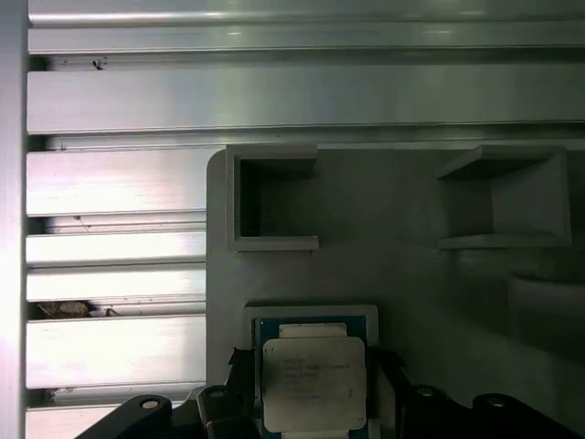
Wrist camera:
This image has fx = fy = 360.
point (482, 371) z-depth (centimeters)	16.7
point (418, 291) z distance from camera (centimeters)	16.8
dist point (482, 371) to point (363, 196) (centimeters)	9.9
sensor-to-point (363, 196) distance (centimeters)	17.0
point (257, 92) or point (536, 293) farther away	point (257, 92)
